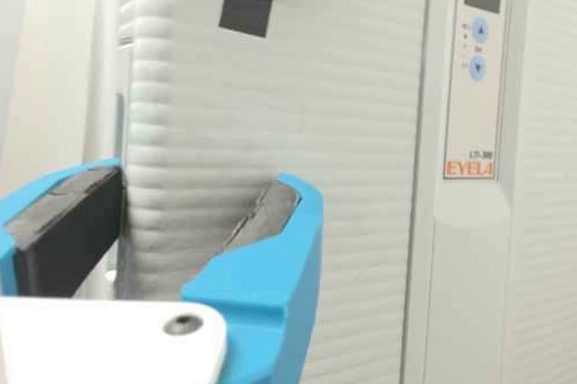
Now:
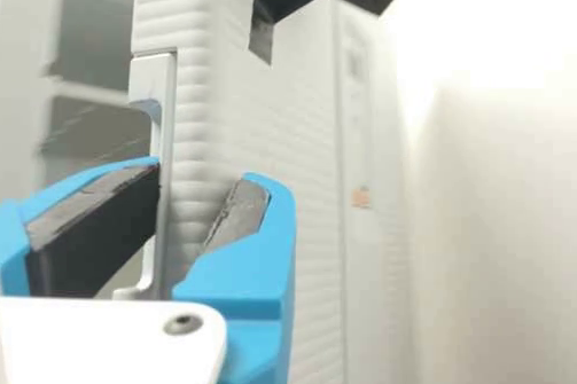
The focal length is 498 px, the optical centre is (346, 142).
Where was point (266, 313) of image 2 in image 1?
moved
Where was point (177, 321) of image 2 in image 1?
on the gripper
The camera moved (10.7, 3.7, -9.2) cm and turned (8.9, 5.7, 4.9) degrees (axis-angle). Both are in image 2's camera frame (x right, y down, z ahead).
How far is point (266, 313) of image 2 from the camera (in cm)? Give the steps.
Match in image 1: it moved, so can't triangulate
Depth by eye ≈ 7.6 cm
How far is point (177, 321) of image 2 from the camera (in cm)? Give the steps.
Match in image 1: it moves with the camera, so can't triangulate
Depth by eye ≈ 7.0 cm
